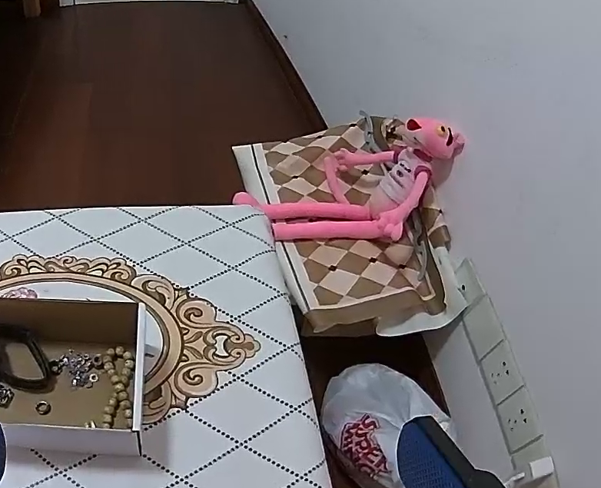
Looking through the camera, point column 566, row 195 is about 0.614 metres away.
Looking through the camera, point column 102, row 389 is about 0.396 metres away.
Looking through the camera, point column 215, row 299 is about 0.499 metres away.
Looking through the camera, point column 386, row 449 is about 0.700 metres away.
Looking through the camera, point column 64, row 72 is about 1.574 metres away.
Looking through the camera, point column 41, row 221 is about 0.511 metres away.
